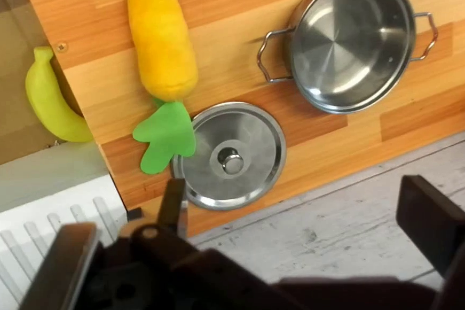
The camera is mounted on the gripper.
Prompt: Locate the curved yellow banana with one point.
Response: (56, 103)

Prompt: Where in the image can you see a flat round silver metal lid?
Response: (235, 143)

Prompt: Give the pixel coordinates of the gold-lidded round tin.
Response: no gold-lidded round tin in this image

